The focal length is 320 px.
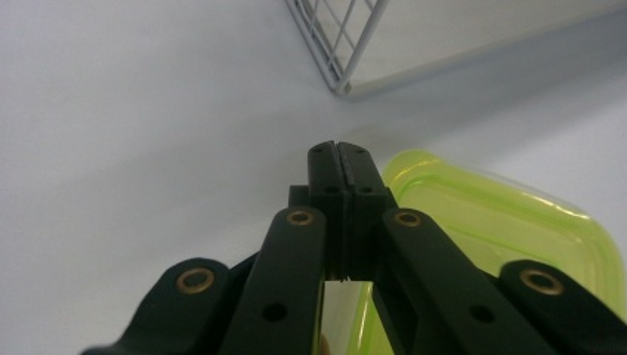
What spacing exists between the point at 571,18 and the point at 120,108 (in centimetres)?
30.3

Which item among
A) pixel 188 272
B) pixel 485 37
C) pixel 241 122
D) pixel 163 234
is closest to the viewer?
pixel 188 272

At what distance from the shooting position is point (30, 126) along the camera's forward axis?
153 mm

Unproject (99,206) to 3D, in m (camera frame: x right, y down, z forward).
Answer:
(-0.100, 0.013, 0.150)

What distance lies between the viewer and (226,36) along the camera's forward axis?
0.608ft

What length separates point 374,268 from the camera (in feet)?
0.28

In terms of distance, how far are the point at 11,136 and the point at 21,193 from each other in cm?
2.9

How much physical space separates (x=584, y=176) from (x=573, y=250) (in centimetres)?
5.1

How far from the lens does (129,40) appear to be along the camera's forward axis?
17.4 cm

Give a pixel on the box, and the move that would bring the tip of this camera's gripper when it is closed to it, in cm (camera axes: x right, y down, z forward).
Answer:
(505, 228), offset (10.3, 3.3, 7.3)

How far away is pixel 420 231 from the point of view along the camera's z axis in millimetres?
74

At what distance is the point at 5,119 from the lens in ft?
0.50

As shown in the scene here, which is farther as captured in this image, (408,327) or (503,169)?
(503,169)

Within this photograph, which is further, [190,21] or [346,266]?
[190,21]

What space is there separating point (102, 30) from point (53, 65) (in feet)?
0.10

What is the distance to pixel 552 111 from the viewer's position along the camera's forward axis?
214 mm

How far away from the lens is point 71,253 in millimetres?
143

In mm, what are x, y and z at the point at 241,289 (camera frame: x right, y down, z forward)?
(-15, 23, 66)
